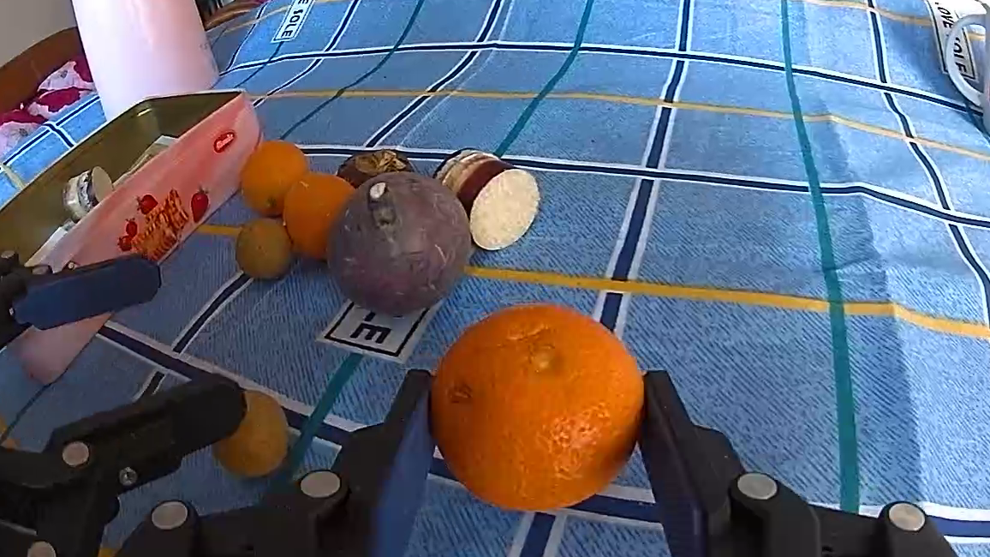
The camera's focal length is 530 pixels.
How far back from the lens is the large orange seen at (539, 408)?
0.095 m
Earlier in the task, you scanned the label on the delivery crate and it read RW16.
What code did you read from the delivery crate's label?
The label on the delivery crate read RW16.
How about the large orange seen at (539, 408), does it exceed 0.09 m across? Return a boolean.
False
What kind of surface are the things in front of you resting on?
They are resting on a blue checked cloth with white, navy, green and yellow lines.
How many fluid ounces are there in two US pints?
32 US fluid ounces
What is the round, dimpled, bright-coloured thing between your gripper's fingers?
It is an orange citrus fruit.
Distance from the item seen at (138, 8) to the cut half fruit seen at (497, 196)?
0.436 m
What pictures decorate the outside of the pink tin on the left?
It has red strawberries printed on it.
